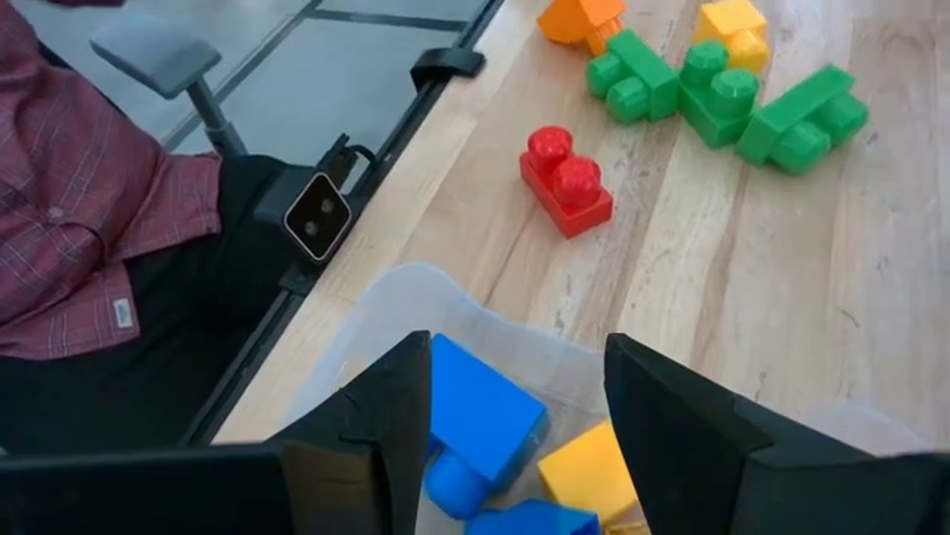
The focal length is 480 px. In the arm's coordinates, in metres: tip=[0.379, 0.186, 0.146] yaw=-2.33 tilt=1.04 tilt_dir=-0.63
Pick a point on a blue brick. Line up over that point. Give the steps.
Blue brick: pixel (536, 514)
Spot straight below the gripper: (556, 473)
Gap right in the image ≈ -0.008 m
Gap up in the image ≈ -0.016 m
Image right, in the arm's axes = (cos(yaw), sin(yaw)) = (cos(-2.33), sin(-2.33)) = (-0.688, -0.725)
Image up, in the arm's axes = (-sin(yaw), cos(yaw)) = (0.725, -0.688)
Move = gap right * image right + gap up * image up = -0.008 * (-0.688, -0.725) + (-0.016) * (0.725, -0.688) = (-0.006, 0.017) m
Target = tip + move = (0.379, 0.186) + (-0.006, 0.017) = (0.373, 0.203) m
Length of the move = sqrt((-0.006)^2 + 0.017^2) = 0.018 m
Already lined up (within 0.02 m)? 0.018 < 0.02, so yes
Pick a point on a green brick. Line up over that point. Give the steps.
Green brick: pixel (631, 76)
Spot straight below the gripper: (556, 473)
Gap right in the image ≈ 0.074 m
Gap up in the image ≈ 0.244 m
Image right, in the arm's axes = (cos(yaw), sin(yaw)) = (cos(-2.33), sin(-2.33)) = (-0.688, -0.725)
Image up, in the arm's axes = (-sin(yaw), cos(yaw)) = (0.725, -0.688)
Move = gap right * image right + gap up * image up = 0.074 * (-0.688, -0.725) + 0.244 * (0.725, -0.688) = (0.126, -0.222) m
Target = tip + move = (0.379, 0.186) + (0.126, -0.222) = (0.505, -0.036) m
Length of the move = sqrt(0.126^2 + (-0.222)^2) = 0.255 m
Already lined up (within 0.02 m)? 0.255 >= 0.02, so no
